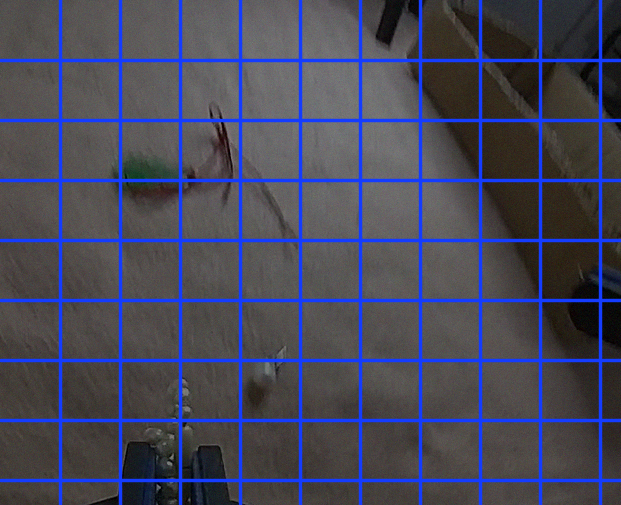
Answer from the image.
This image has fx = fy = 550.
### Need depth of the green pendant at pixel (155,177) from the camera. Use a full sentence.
The green pendant at pixel (155,177) lies at roughly 23.0 centimeters from the camera.

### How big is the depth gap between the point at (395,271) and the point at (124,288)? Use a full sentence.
Depth-wise, the point at (395,271) exceeds the point at (124,288) by 7.2 centimeters.

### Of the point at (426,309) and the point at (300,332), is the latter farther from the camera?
no

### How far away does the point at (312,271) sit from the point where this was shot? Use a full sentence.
From the viewpoint of this photo, the point at (312,271) is 24.1 centimeters away.

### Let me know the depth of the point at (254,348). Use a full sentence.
The distance from the camera to the point at (254,348) is 20.5 centimeters.

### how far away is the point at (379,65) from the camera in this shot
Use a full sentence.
The distance between the lens and the point at (379,65) is 40.3 centimeters.

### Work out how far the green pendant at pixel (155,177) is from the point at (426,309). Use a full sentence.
The distance from the green pendant at pixel (155,177) to the point at (426,309) is 14.0 centimeters.

